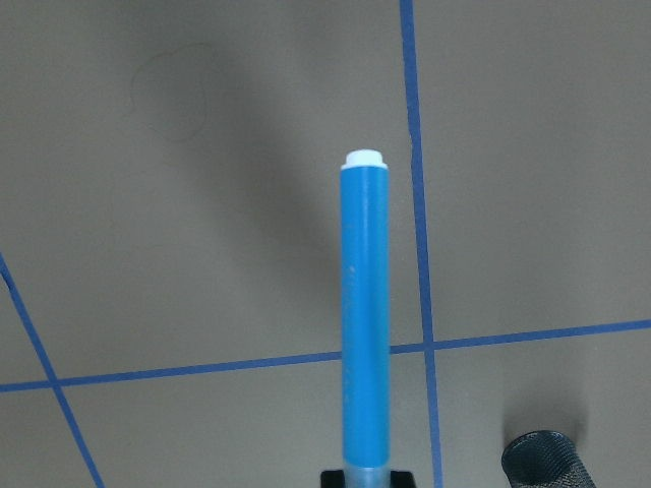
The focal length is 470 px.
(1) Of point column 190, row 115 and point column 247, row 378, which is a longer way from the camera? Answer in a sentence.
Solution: Point column 247, row 378 is more distant.
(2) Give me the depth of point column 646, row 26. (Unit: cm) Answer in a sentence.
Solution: It's about 35.1 cm away.
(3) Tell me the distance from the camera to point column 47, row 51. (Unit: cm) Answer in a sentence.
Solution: I'd say 37.8 cm.
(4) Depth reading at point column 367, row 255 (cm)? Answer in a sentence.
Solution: Its depth is about 13.4 cm.
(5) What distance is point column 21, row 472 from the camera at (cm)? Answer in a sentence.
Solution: That's 56.7 cm.
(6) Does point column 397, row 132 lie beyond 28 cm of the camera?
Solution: Yes
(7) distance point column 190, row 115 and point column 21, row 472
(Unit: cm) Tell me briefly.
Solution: Close to 49.5 cm.
